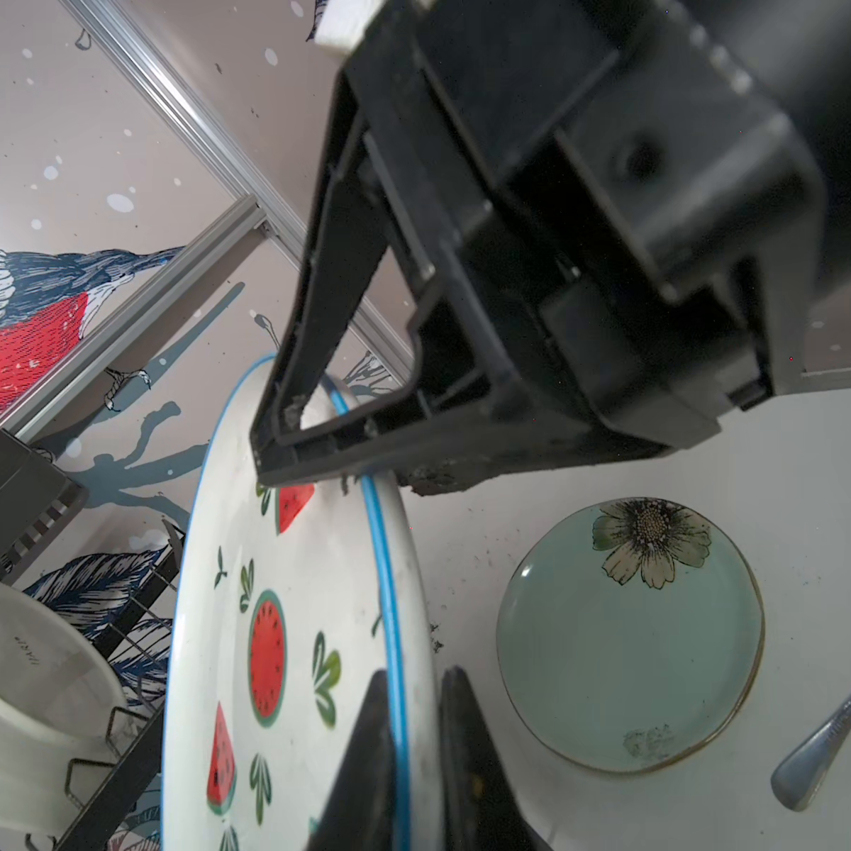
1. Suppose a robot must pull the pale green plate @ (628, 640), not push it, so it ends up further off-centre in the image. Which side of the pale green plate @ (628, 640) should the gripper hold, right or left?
right
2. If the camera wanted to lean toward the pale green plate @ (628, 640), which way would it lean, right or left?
right
